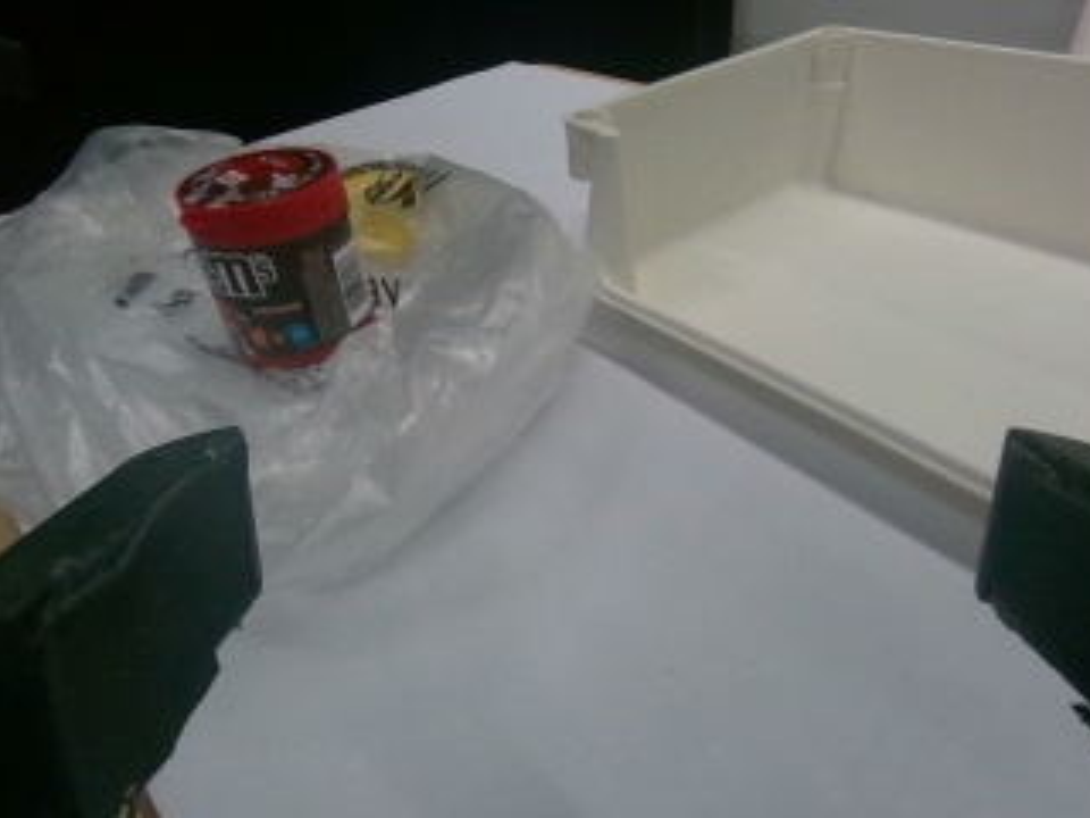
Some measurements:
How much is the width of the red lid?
6.1 cm

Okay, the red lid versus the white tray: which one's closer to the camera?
the red lid

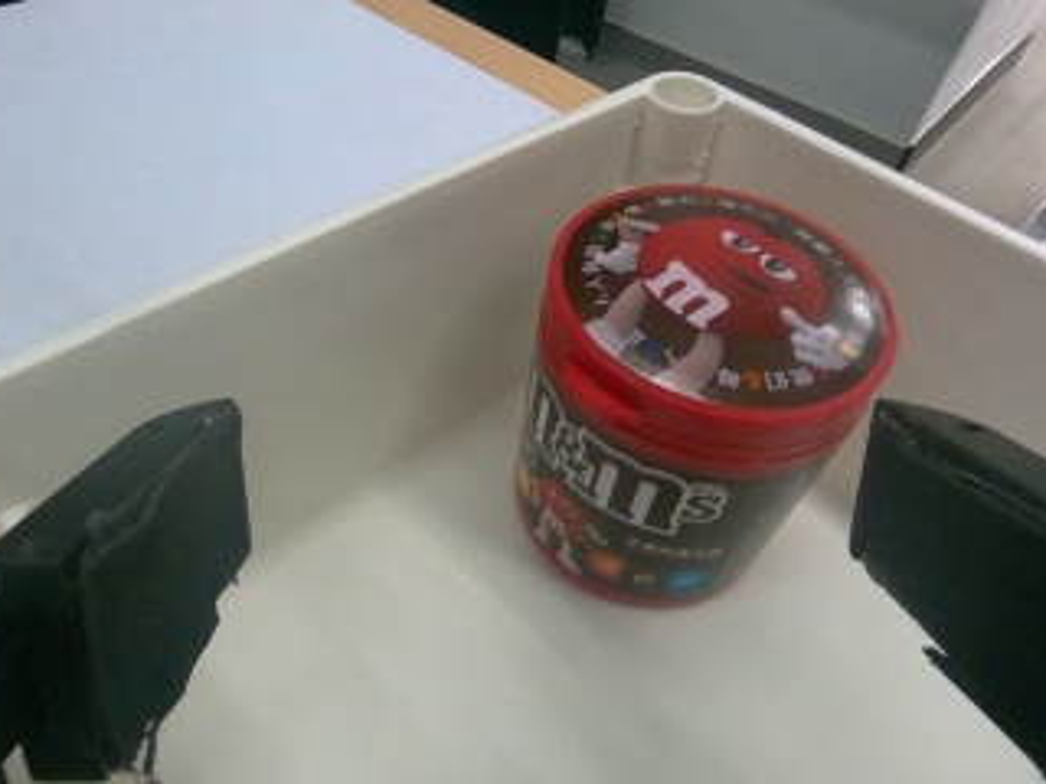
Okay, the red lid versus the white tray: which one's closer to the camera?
the red lid

